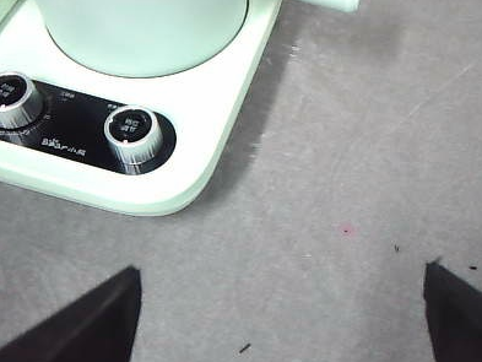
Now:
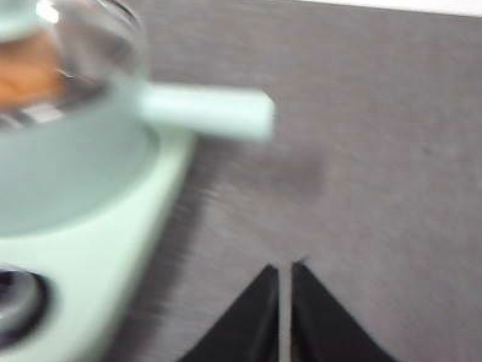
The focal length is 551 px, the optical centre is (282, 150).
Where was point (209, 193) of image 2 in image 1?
[291, 48]
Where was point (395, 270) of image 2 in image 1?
[453, 137]
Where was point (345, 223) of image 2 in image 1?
[413, 89]
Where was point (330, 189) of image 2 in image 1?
[404, 54]
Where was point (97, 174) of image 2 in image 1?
[203, 31]
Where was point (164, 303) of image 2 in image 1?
[253, 144]
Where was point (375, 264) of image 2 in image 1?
[436, 129]
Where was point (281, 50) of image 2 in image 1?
out of view
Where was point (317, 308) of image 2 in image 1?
on the gripper
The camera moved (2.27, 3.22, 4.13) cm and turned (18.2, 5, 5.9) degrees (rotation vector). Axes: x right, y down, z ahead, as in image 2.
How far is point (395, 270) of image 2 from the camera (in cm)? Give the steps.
In image 1: (453, 137)
Lens distortion: small
Corrected for the turn = (453, 137) rotated by (-18.2, -5, -5.9) degrees = (414, 299)
Shift in y = 299 − 270 = 29 px
Pixels from centre = 299 − 150 = 149 px
Depth = (focal length × move down − pixels from centre × move ahead) ÷ shift = (551 × 3.22 − 149 × 4.13) ÷ 29 = (1774.22 − 615.37) ÷ 29 = 1158.85 ÷ 29 = 40.0 cm
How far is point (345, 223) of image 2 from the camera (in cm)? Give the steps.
In image 1: (413, 89)
Lens distortion: small
Corrected for the turn = (413, 89) rotated by (-18.2, -5, -5.9) degrees = (366, 254)
Shift in y = 254 − 223 = 31 px
Pixels from centre = 254 − 150 = 104 px
Depth = (focal length × move down − pixels from centre × move ahead) ÷ shift = (551 × 3.22 − 104 × 4.13) ÷ 31 = (1774.22 − 429.52) ÷ 31 = 1344.7 ÷ 31 = 43.4 cm
